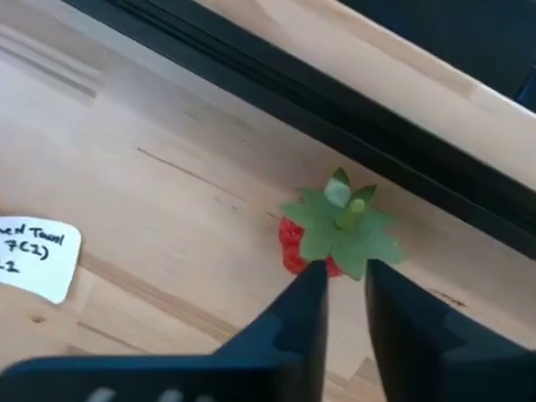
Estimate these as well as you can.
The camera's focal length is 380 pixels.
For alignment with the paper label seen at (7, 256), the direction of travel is left.
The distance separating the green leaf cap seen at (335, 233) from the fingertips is 0.020 m.
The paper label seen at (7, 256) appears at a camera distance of 0.160 m.
